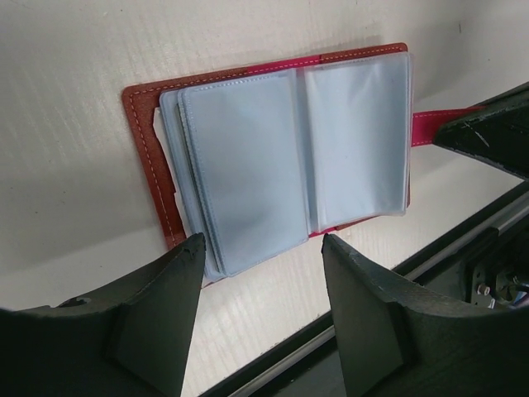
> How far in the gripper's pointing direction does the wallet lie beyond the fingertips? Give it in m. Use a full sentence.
Measured along the approach axis, the fingertips are short of the wallet by 0.041 meters.
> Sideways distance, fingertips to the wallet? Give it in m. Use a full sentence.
In the left-right direction, the wallet is displaced from the claw by 0.006 meters right.
